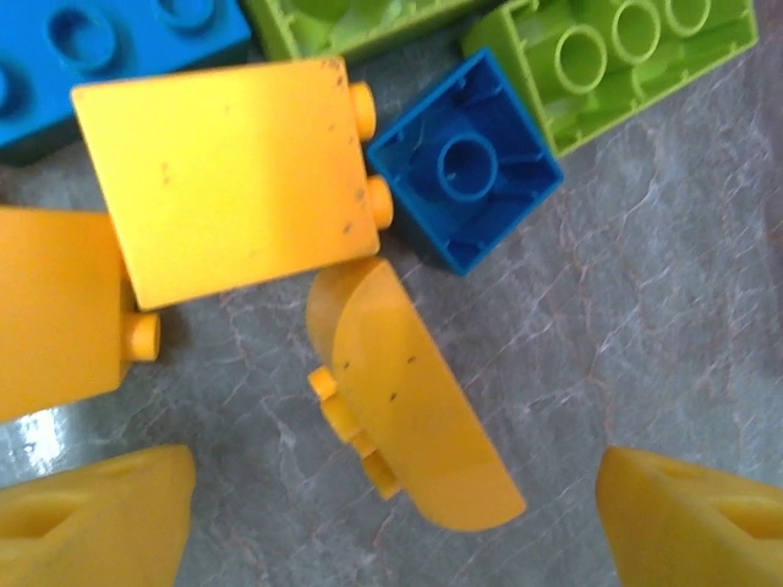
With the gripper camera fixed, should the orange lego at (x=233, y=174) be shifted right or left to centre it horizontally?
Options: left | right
right
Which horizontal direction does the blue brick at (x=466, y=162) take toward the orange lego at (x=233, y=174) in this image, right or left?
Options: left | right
left
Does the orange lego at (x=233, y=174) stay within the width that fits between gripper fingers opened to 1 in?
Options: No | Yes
No
